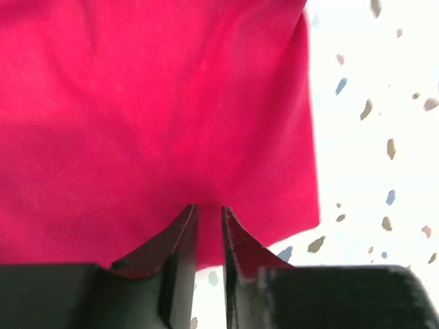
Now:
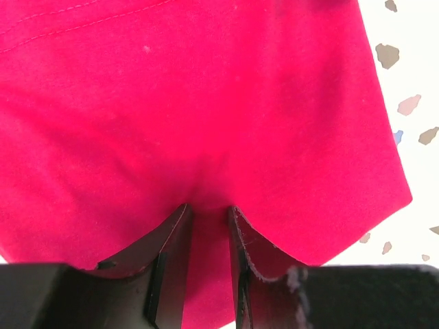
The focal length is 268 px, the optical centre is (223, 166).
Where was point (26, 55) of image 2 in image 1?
out of view
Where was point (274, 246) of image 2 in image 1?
on the gripper
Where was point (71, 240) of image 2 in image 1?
out of view
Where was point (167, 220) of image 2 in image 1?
on the gripper
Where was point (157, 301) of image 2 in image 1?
on the gripper
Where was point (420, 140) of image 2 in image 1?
[309, 250]
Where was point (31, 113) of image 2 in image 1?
out of view
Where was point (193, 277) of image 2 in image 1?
out of view
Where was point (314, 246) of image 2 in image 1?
out of view
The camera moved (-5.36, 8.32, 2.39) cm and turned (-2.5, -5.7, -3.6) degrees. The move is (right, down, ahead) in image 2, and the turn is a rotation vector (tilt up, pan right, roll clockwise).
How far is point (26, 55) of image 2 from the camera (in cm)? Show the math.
Same point in image 1: out of view, so can't triangulate
Depth by eye ~ 11.5 cm
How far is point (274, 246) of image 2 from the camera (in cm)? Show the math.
Same point in image 1: it moves with the camera, so can't triangulate
Depth by eye ~ 9.0 cm
